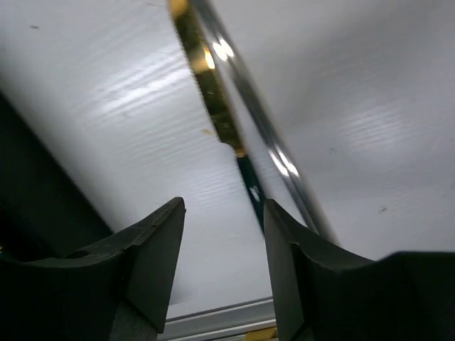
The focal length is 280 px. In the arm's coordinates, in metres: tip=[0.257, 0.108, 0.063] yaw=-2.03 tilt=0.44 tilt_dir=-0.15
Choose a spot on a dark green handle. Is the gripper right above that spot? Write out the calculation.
Dark green handle: at (252, 182)
Spot straight below the gripper: (236, 164)
Offset right in the picture: about 0.012 m
Offset up in the picture: about -0.014 m
Picture right, in the arm's axes = (cos(yaw), sin(yaw)) = (cos(-2.03), sin(-2.03)) = (-0.443, -0.896)
Picture up, in the arm's axes = (-sin(yaw), cos(yaw)) = (0.896, -0.443)
Move = offset right * picture right + offset up * picture up = 0.012 * (-0.443, -0.896) + (-0.014) * (0.896, -0.443) = (-0.018, -0.005) m
Target = tip + move = (0.257, 0.108) + (-0.018, -0.005) = (0.239, 0.103) m
Distance to move = sqrt((-0.018)^2 + (-0.005)^2) = 0.019 m
Lined up (within 0.02 m)? 0.019 < 0.02, so yes
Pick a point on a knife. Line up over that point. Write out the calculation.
Knife: at (200, 57)
Spot straight below the gripper: (236, 164)
Offset right in the picture: about -0.022 m
Offset up in the picture: about 0.069 m
Picture right, in the arm's axes = (cos(yaw), sin(yaw)) = (cos(-2.03), sin(-2.03)) = (-0.443, -0.896)
Picture up, in the arm's axes = (-sin(yaw), cos(yaw)) = (0.896, -0.443)
Move = offset right * picture right + offset up * picture up = -0.022 * (-0.443, -0.896) + 0.069 * (0.896, -0.443) = (0.072, -0.011) m
Target = tip + move = (0.257, 0.108) + (0.072, -0.011) = (0.329, 0.097) m
Distance to move = sqrt(0.072^2 + (-0.011)^2) = 0.073 m
Lined up before the move (within 0.02 m)? 0.073 >= 0.02, so no
